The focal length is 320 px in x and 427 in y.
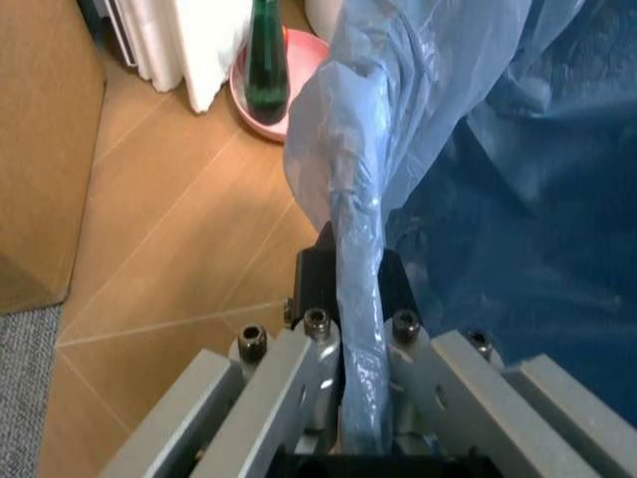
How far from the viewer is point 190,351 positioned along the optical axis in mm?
417

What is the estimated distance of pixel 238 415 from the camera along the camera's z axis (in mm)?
68

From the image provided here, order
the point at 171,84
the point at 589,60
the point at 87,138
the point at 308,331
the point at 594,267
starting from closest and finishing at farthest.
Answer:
the point at 308,331
the point at 589,60
the point at 594,267
the point at 87,138
the point at 171,84

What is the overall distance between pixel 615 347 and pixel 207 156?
20.29 inches

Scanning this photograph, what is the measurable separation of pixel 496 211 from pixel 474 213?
0.013 meters

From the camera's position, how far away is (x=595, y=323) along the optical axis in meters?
0.198

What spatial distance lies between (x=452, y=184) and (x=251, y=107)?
410mm

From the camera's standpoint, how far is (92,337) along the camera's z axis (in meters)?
0.408

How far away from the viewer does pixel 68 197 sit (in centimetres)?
42.9

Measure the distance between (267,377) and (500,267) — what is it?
0.205m

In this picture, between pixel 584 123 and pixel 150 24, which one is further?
pixel 150 24

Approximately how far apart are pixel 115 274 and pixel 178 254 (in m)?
0.083

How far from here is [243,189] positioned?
0.516m

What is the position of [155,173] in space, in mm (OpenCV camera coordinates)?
(-255, -79, 508)

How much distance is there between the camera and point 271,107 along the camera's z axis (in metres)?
0.538

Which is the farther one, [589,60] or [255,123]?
[255,123]

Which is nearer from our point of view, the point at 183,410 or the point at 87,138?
the point at 183,410

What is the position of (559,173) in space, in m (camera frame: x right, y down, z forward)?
(0.143, -0.029, 0.189)

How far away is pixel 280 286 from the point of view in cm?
46.3

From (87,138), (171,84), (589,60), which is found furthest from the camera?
(171,84)

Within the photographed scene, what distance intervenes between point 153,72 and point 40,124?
207 millimetres

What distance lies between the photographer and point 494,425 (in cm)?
6.5

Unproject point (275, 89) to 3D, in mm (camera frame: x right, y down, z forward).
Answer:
(-68, -184, 524)
